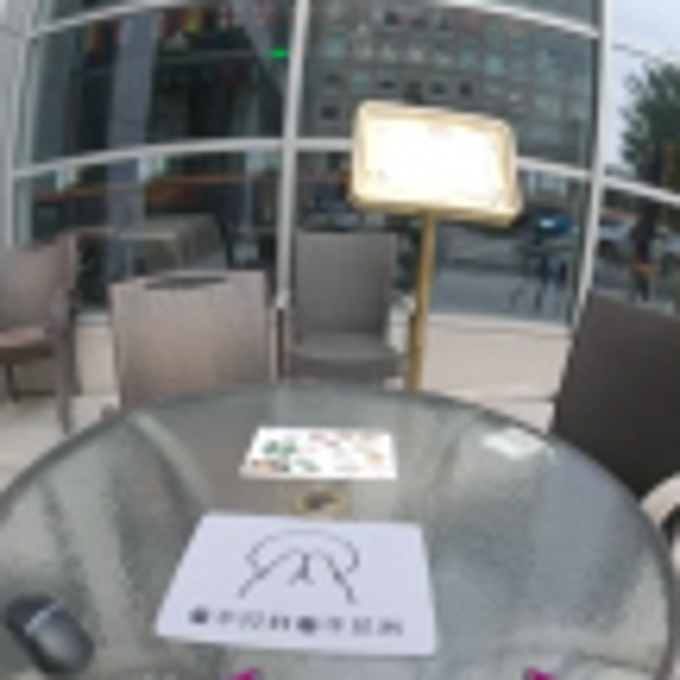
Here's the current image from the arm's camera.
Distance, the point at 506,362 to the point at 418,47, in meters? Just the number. 2.012
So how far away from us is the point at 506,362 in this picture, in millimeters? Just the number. 3278
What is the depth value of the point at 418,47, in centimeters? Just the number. 290.1
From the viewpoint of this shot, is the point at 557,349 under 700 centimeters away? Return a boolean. true
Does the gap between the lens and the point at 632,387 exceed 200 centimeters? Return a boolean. false
